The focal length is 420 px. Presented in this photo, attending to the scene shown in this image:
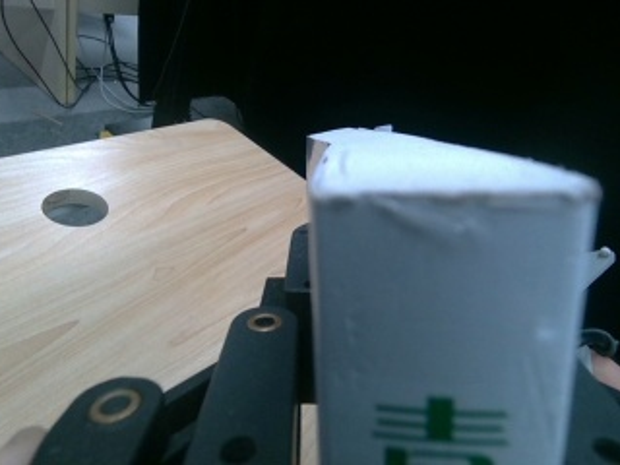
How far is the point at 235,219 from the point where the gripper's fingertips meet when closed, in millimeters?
325

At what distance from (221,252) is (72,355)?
0.485 feet

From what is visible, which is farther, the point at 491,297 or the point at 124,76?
the point at 124,76

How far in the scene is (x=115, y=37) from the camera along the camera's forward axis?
5.836 ft

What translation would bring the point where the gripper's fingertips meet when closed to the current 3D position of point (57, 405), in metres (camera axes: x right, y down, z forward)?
(-0.159, 0.094, 0.131)

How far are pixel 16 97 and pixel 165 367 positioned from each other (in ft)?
5.17

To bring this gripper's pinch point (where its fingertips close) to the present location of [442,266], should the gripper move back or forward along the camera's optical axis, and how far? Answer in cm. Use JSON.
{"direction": "back", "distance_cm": 6.3}

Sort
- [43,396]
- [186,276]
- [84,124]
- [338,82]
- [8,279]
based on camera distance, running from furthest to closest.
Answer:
[84,124] > [338,82] > [186,276] > [8,279] > [43,396]

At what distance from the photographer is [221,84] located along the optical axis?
1.56 metres

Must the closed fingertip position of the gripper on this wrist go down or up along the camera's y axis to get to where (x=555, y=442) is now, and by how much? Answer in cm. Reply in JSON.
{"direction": "down", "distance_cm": 2.1}

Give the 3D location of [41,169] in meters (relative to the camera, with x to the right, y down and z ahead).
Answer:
(-0.241, -0.057, 0.380)

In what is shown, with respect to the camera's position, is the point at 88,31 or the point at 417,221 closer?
the point at 417,221

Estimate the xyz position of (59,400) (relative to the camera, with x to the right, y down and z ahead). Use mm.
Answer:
(-146, 98, 246)

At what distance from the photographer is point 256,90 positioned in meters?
1.54

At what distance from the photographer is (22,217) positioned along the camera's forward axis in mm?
333

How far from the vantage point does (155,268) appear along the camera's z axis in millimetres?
344

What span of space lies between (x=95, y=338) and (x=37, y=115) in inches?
57.07

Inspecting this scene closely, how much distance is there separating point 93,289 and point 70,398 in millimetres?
83

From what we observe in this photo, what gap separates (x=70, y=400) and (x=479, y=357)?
0.27 meters

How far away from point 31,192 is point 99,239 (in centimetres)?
7.5

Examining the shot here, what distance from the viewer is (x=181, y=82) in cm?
139.7

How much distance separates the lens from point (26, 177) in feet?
1.20

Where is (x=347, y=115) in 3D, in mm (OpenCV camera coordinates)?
(123, -378, 1348)

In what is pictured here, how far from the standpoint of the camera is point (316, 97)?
1419 millimetres

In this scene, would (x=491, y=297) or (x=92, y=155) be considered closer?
(x=491, y=297)

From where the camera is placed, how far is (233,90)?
1.61 metres

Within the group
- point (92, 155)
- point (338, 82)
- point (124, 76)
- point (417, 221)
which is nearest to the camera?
point (417, 221)
